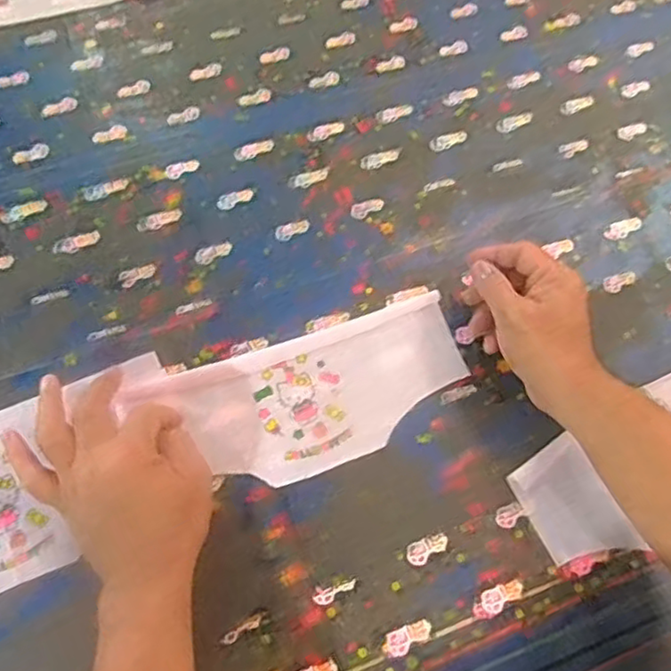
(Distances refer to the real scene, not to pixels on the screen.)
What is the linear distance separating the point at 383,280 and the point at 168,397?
216 mm

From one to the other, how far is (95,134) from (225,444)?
1.146ft

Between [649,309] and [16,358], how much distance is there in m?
0.560

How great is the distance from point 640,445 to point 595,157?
1.168ft

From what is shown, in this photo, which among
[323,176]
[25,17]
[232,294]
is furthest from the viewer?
[25,17]

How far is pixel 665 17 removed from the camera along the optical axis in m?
0.757

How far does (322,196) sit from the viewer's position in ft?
2.042

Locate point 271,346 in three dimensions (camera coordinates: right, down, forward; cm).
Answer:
(-5.5, 0.9, 55.2)

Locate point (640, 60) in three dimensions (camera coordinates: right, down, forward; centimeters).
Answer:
(34.5, -31.2, 72.9)

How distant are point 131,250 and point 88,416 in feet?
0.593

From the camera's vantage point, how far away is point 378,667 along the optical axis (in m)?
0.458

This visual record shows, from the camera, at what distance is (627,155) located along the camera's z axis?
0.668 meters

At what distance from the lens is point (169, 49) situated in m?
0.692

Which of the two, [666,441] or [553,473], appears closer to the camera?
[666,441]

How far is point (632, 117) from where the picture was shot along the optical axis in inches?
27.20

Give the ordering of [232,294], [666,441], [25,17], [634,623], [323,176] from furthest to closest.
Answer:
1. [25,17]
2. [323,176]
3. [232,294]
4. [634,623]
5. [666,441]

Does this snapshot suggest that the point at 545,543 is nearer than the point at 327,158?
Yes

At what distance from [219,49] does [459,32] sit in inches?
10.71

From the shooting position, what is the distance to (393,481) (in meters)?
0.510

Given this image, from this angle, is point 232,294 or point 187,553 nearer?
point 187,553

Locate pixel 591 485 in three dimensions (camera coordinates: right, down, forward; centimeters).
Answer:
(20.2, 11.8, 51.2)

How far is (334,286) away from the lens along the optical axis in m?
0.582

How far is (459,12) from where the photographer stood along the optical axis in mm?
742
